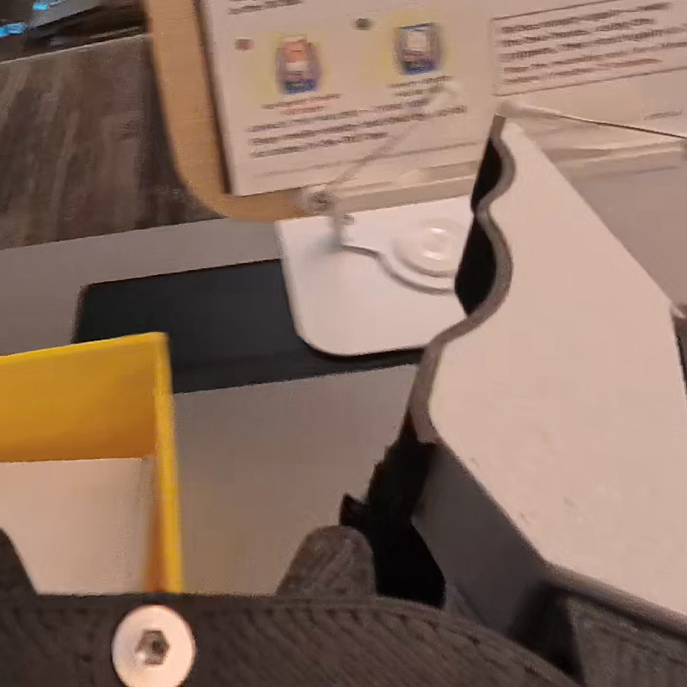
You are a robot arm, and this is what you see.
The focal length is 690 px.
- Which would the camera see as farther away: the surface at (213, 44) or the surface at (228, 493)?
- The surface at (228, 493) is deeper.
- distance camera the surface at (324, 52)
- Close to 35.2 centimeters.
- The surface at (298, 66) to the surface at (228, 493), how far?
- 24.5 centimeters
